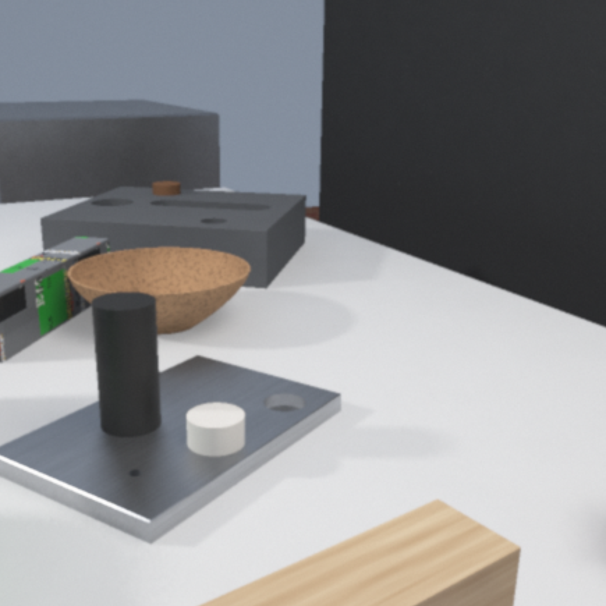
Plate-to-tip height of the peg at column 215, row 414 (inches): 0.6 inches
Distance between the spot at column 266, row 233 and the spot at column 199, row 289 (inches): 3.2 inches
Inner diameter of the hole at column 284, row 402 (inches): 0.9 inches
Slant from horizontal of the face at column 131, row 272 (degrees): 49 deg
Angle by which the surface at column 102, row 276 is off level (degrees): 51 deg
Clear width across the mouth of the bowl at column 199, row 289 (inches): 4.9 inches
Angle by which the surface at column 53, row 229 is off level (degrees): 90 deg
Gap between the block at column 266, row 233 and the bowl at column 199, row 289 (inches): 1.6 inches
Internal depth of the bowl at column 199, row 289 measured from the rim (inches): 1.6 inches
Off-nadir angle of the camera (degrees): 73 deg
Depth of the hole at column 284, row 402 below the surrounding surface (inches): 0.3 inches
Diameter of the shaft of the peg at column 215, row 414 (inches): 1.1 inches
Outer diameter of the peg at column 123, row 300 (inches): 1.2 inches
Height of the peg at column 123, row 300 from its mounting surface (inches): 2.6 inches
